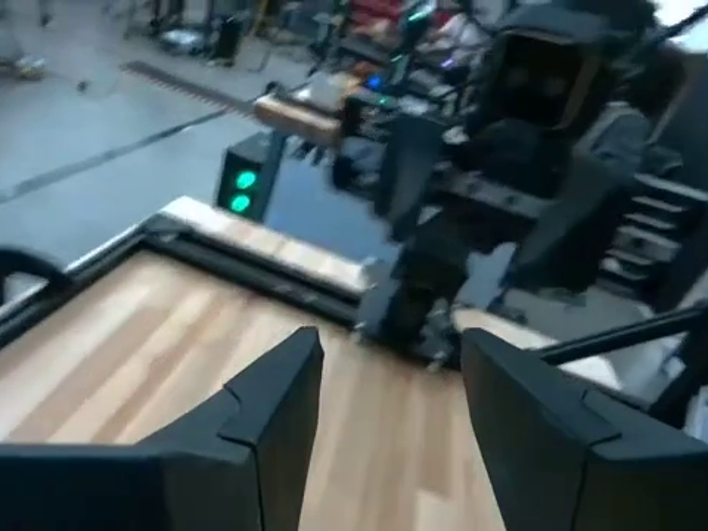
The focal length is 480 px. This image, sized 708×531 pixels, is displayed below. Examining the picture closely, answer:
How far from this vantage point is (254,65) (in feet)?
18.03

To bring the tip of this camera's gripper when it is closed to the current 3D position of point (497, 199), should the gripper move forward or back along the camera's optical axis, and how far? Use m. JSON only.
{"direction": "forward", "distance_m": 0.133}

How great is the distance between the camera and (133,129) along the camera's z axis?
3220mm

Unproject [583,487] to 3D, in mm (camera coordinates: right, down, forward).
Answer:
(29, 28, 60)

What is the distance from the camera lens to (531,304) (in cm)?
219.8

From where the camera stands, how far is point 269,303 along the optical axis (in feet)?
2.06

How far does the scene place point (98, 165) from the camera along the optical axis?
2.62 m

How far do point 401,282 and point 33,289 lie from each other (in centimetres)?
41.1

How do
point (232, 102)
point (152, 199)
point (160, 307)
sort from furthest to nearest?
point (232, 102) > point (152, 199) > point (160, 307)

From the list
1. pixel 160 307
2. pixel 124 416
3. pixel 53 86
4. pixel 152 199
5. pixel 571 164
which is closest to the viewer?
pixel 571 164

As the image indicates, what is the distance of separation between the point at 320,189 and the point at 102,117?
2430mm

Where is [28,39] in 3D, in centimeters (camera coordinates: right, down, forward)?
(-284.5, -198.1, 414.8)

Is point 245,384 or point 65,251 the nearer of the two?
point 245,384

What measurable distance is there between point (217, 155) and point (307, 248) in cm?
275.7

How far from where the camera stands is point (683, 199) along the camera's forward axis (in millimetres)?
214

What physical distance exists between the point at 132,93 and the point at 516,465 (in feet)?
14.39

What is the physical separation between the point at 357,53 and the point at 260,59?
316.7 centimetres

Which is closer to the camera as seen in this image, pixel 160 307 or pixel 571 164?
pixel 571 164

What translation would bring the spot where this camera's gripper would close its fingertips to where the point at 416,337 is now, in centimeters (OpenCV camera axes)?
(7.2, 7.4, 51.6)

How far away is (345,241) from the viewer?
1.59m

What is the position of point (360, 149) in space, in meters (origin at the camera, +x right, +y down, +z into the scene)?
(0.004, -0.064, 0.267)

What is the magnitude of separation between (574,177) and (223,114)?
13.932ft

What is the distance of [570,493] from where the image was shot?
63 millimetres

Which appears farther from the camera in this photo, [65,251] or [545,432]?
[65,251]

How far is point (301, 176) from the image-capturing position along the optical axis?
157.1cm

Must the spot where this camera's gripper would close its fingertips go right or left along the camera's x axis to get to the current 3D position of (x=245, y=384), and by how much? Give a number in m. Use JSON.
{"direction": "left", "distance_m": 0.027}

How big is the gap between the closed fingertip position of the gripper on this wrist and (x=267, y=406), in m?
0.05
